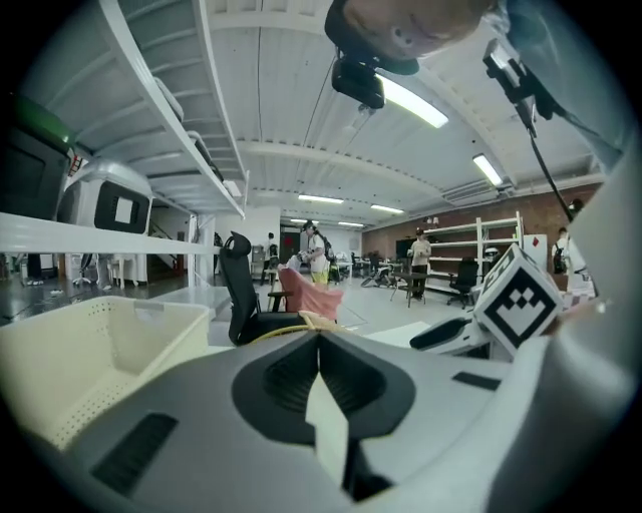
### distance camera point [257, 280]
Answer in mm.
4822

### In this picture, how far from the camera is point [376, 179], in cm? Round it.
323

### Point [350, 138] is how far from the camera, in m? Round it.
2.00

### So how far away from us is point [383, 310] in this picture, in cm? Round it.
262

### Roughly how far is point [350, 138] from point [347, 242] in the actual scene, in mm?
3733

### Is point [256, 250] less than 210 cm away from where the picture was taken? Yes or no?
No.

